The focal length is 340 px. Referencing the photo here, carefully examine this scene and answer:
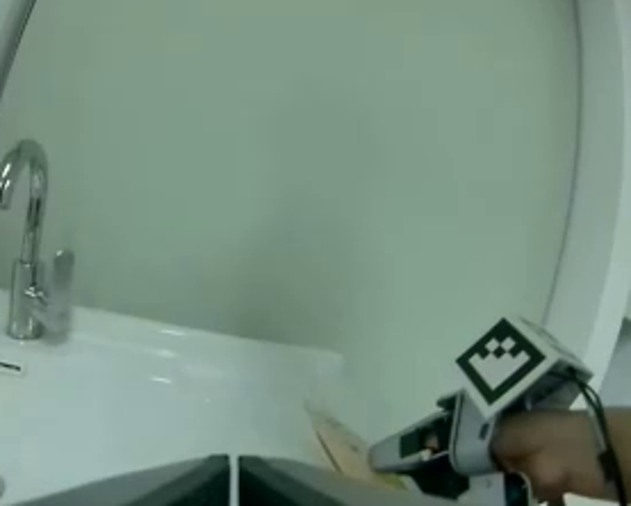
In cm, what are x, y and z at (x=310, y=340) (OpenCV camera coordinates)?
(-0.7, 19.4, 75.0)

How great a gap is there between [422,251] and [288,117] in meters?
0.44

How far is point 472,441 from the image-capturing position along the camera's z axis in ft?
0.76

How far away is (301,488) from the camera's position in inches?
3.10

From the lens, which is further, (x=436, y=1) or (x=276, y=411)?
(x=436, y=1)

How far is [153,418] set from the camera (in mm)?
384

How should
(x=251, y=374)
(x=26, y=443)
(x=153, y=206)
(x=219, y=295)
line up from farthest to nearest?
(x=219, y=295) → (x=153, y=206) → (x=251, y=374) → (x=26, y=443)

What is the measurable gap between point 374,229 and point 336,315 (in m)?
0.21

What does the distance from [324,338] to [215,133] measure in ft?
1.62

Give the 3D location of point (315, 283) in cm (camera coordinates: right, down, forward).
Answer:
(0.1, 6.6, 74.5)

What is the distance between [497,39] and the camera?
0.92m

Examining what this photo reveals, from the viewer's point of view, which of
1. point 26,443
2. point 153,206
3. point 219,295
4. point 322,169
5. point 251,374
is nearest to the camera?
point 26,443

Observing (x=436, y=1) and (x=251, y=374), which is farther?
(x=436, y=1)

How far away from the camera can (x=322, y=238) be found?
74.4 centimetres

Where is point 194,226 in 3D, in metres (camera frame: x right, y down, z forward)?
(-0.232, -0.054, 0.639)

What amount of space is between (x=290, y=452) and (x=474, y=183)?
813mm

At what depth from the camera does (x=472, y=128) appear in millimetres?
890

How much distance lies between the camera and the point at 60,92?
523mm

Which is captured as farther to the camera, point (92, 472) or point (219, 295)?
point (219, 295)

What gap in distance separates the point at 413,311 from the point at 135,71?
2.678ft

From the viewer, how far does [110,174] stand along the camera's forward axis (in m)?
0.57

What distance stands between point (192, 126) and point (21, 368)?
518mm

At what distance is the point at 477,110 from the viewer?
89.4cm
